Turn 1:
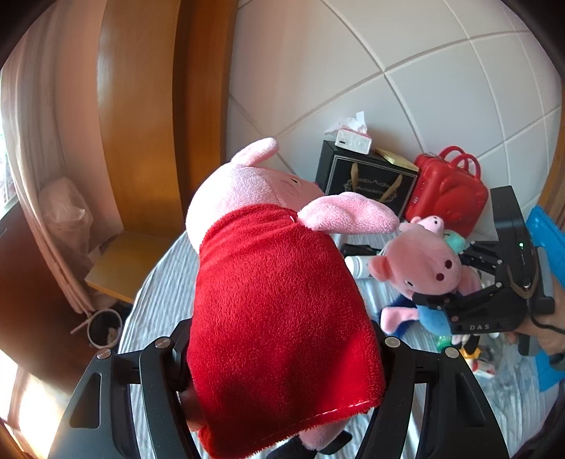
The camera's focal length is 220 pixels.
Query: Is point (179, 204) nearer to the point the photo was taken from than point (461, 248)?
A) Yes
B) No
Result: B)
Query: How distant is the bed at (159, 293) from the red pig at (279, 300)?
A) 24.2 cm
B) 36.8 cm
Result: B)
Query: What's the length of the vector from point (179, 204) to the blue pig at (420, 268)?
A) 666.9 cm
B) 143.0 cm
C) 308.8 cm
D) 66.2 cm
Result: D)
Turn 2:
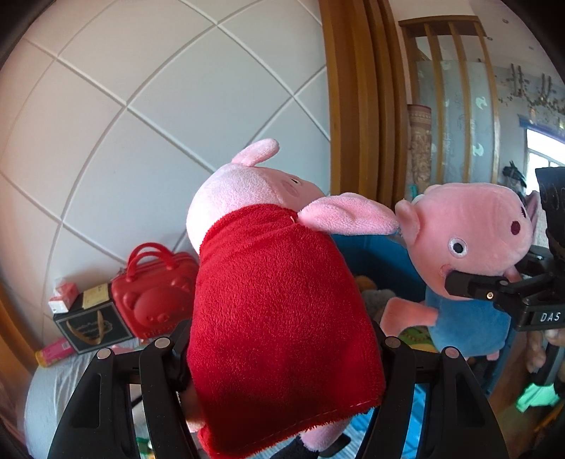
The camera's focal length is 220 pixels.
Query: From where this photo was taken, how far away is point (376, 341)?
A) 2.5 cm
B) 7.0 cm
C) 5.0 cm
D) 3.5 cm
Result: B)
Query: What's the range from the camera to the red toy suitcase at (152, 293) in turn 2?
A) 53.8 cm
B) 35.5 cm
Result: A)
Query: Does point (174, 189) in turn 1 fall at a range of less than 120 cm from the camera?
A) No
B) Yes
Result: B)
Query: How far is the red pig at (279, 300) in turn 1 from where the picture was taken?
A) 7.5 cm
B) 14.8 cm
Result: A)
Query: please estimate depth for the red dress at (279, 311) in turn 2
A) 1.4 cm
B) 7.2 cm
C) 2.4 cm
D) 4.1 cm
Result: B)
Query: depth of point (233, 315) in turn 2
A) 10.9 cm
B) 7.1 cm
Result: B)
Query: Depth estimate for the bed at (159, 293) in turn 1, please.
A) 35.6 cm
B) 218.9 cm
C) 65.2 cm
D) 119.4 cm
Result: A)
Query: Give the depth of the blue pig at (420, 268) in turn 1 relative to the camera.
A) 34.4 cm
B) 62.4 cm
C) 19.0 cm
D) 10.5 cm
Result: C)
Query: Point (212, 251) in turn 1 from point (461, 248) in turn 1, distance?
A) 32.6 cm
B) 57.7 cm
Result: B)
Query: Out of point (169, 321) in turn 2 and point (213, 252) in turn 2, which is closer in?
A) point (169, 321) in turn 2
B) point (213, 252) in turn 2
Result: B)
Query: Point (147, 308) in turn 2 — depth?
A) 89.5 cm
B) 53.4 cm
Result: B)
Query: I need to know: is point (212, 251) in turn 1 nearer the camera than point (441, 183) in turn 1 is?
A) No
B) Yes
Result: B)
